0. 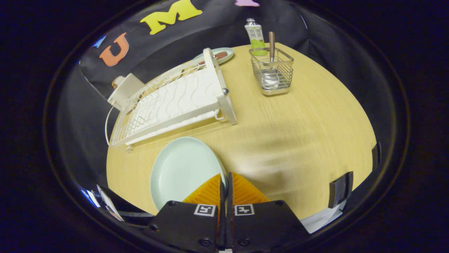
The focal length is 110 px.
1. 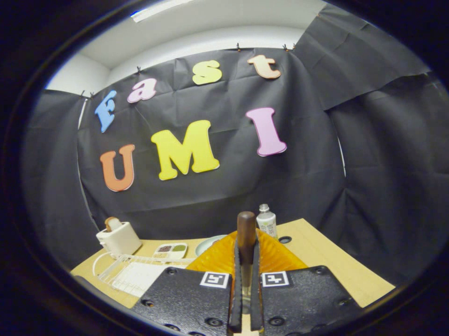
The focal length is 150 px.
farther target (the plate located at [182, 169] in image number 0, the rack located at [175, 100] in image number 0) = the rack
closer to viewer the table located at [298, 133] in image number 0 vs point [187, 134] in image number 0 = the table located at [298, 133] in image number 0
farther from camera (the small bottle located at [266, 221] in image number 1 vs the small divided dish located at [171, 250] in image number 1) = the small divided dish
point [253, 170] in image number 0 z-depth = 0.171 m
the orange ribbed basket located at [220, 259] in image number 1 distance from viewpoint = 0.085 m
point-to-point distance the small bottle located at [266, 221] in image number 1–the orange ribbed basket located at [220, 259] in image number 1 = 0.362 m
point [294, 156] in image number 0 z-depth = 0.163 m
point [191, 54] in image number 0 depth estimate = 0.519 m
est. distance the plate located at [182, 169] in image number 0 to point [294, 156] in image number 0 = 0.201 m
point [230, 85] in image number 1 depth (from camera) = 0.778 m
